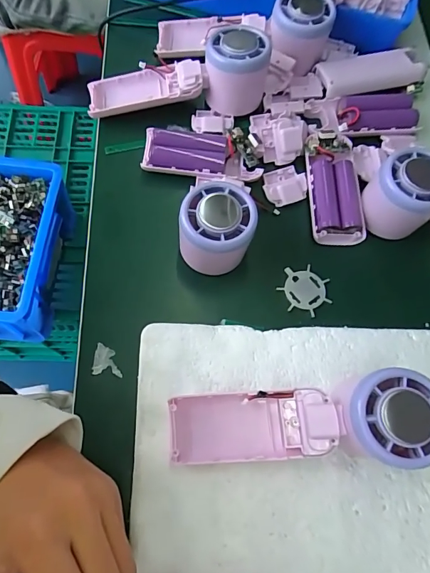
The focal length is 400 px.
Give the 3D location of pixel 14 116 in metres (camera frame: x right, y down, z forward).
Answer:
(-0.403, -0.341, 0.773)

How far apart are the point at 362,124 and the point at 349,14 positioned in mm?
118

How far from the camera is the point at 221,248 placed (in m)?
0.284

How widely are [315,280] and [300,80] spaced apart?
0.678ft

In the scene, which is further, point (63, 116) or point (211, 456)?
point (63, 116)

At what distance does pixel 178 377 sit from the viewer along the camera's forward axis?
0.284m

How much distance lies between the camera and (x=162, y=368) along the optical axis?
0.932 ft

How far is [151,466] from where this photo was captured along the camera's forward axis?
0.868ft

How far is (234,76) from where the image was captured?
34.2cm

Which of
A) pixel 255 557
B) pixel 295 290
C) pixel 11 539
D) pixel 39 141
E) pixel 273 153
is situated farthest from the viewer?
pixel 39 141

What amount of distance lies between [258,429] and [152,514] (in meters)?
0.087

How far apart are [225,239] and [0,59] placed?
1506mm

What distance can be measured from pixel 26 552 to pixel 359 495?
0.669 feet

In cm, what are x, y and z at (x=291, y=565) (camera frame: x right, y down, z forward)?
(4.6, 17.4, 25.1)

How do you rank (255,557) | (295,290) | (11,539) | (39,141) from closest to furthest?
(11,539) → (255,557) → (295,290) → (39,141)

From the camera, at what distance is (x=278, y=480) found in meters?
0.268

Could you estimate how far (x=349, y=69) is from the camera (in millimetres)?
395

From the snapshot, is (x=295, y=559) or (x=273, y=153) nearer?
(x=295, y=559)

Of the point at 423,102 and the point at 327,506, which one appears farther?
the point at 423,102

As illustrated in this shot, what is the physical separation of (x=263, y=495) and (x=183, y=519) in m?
0.055

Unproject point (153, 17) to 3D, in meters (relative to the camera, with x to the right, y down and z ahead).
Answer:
(-0.065, -0.276, 0.408)

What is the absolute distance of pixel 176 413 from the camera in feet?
0.873

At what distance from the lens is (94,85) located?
1.224 ft
